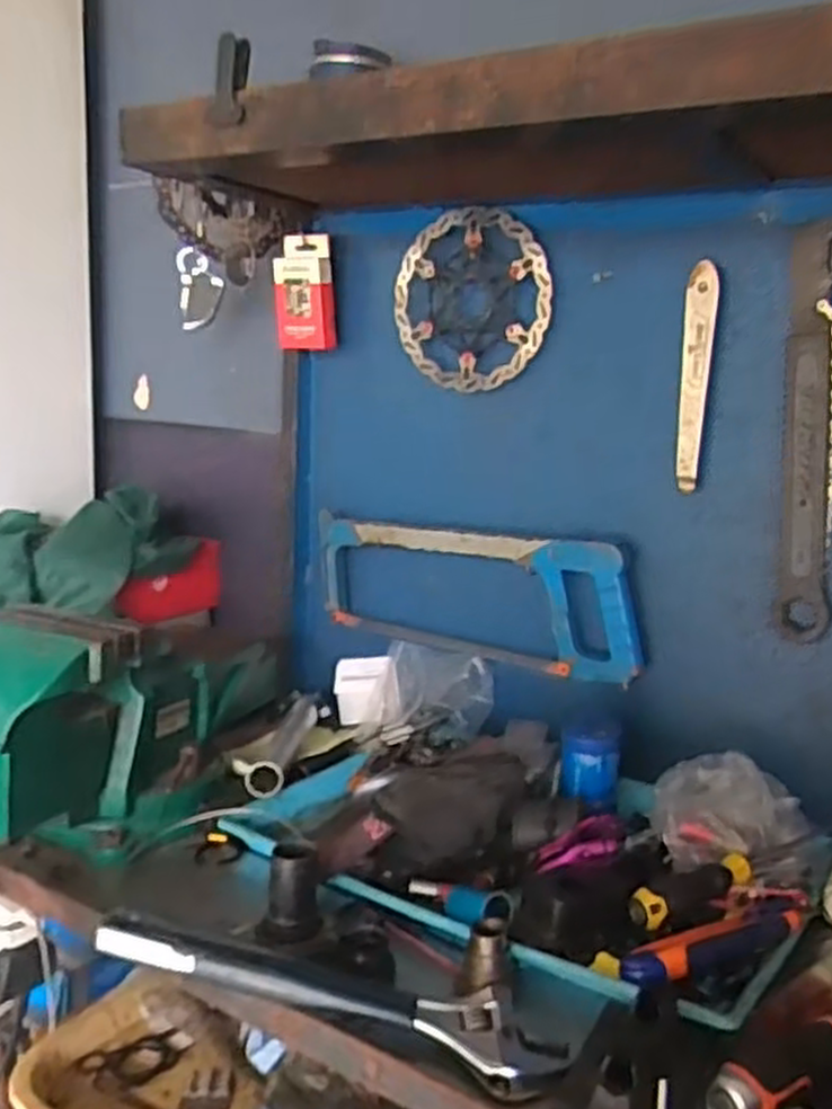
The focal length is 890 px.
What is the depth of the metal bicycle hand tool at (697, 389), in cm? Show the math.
Opposite edges: (706, 258), (684, 493)
True span across the view ~ 20.8 cm
Span in pixels = sqrt((706 - 684)**2 + (493 - 258)**2) = 236 px
Distance from the camera = focal length * true span / span in pixels = 890 * 20.8 / 236 = 78.4 cm
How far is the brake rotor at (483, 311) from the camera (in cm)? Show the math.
Opposite edges: (473, 206), (473, 393)
True span across the view ~ 18.7 cm
Span in pixels = 393 - 206 = 187 px
Distance from the camera = focal length * true span / span in pixels = 890 * 18.7 / 187 = 89.0 cm
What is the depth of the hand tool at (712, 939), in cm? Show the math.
Opposite edges: (621, 979), (807, 914)
True span across the view ~ 13.4 cm
Span in pixels = sqrt((807 - 621)**2 + (979 - 914)**2) = 197 px
Distance from the camera = focal length * true span / span in pixels = 890 * 13.4 / 197 = 60.5 cm
